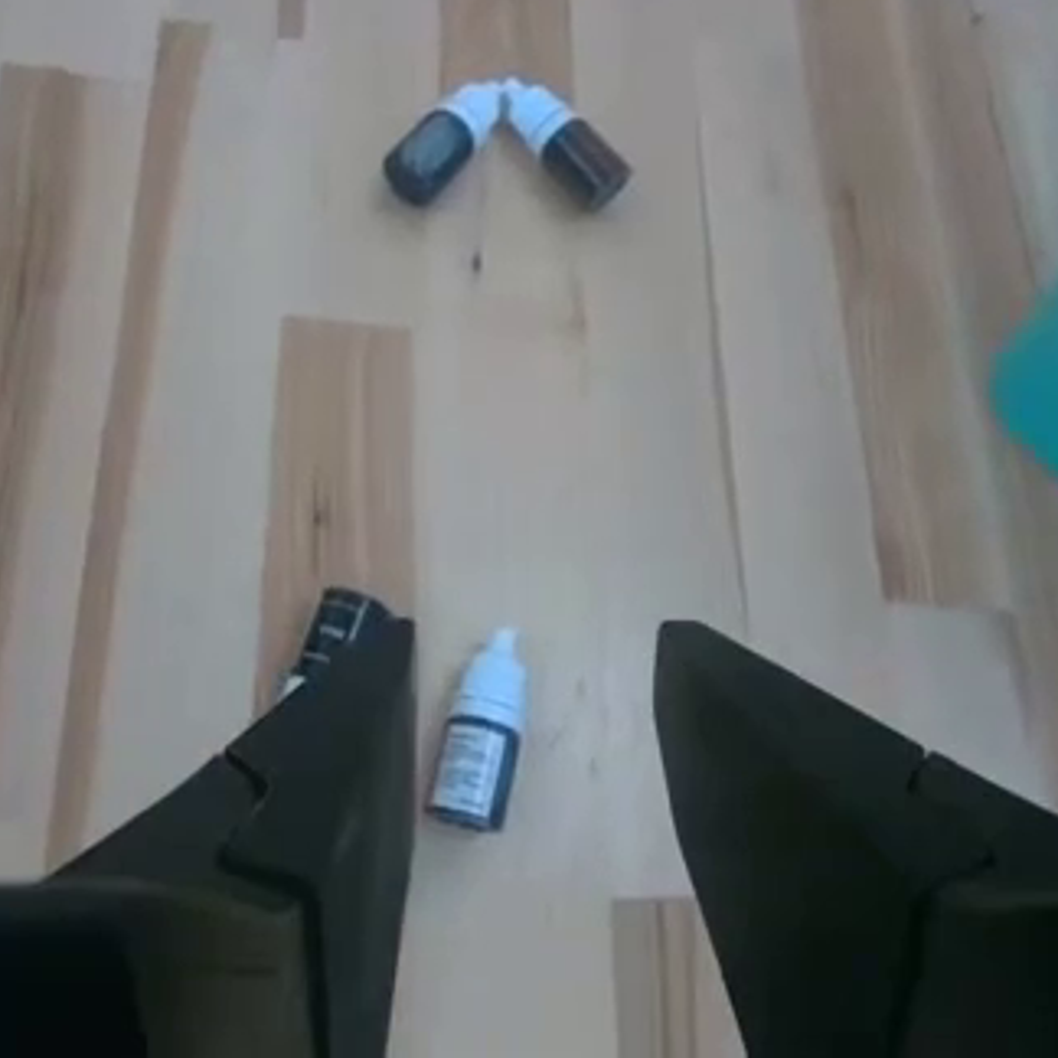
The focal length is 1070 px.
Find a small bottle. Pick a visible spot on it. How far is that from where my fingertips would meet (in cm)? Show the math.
Where the fingertips would meet: pixel (541, 659), depth ≈ 10.9 cm
Small bottle: pixel (478, 746), depth ≈ 24.9 cm
Ahead = object depth - fingertip depth = 24.9 - 10.9 = 14.0 cm
Right of the fingertips ≈ -0.1 cm
Down from the fingertips ≈ 4.4 cm
Straight-line distance = √(ahead² + right² + down²) = √(14.0² + (-0.1)² + 4.4²) = 14.7 cm
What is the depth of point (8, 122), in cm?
30.4
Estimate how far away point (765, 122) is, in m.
0.36
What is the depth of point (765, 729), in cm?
7.9
